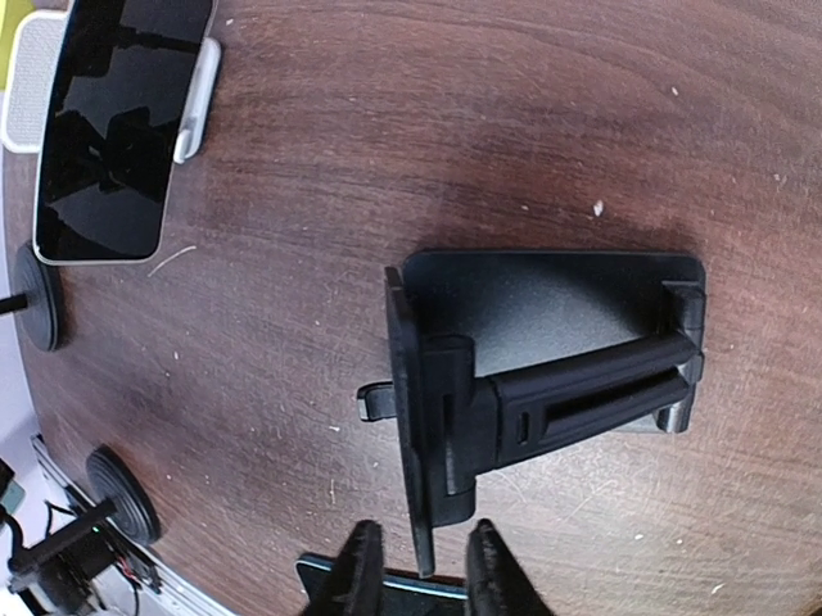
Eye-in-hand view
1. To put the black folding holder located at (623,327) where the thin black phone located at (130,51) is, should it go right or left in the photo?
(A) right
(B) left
(B)
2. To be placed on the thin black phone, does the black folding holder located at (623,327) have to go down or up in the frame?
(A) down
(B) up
(B)
